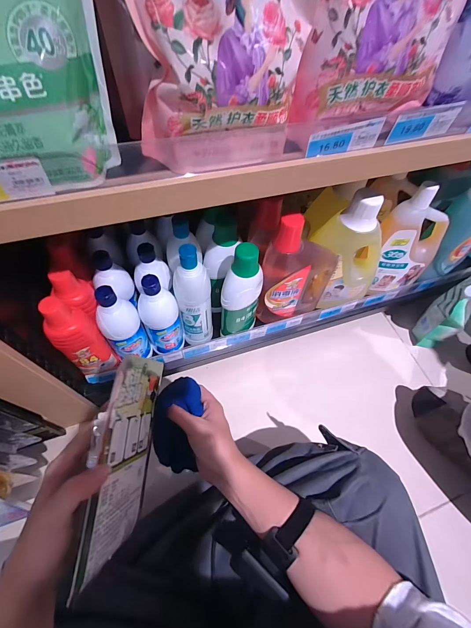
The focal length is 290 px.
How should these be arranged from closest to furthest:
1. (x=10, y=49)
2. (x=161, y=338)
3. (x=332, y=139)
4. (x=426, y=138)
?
(x=10, y=49) → (x=332, y=139) → (x=426, y=138) → (x=161, y=338)

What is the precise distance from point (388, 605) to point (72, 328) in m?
0.503

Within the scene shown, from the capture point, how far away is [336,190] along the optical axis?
22.78 inches

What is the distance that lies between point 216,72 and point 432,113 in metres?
0.281

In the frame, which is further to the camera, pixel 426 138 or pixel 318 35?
pixel 426 138

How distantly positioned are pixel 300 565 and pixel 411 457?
44.0cm

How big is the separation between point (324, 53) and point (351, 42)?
0.024 m

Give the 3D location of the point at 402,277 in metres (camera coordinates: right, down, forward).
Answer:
(0.394, -0.086, 0.695)

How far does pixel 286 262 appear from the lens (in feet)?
1.745

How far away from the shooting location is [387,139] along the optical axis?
1.213ft

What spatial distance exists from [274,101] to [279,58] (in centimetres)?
3.1

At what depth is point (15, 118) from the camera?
23.5 centimetres

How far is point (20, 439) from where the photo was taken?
19.79 inches

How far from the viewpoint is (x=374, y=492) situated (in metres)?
0.364

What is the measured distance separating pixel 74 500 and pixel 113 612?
0.979 feet

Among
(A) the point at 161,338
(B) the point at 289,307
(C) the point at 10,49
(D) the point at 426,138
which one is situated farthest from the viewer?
(B) the point at 289,307

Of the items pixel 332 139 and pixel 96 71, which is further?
pixel 332 139

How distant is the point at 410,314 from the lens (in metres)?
0.808

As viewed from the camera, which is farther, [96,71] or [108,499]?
[108,499]

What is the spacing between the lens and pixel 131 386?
314 mm

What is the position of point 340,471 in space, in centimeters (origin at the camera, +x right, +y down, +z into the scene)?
(14.0, 21.0, 39.2)

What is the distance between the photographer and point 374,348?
0.780 metres

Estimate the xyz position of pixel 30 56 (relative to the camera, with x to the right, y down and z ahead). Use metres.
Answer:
(-0.153, -0.192, 0.219)
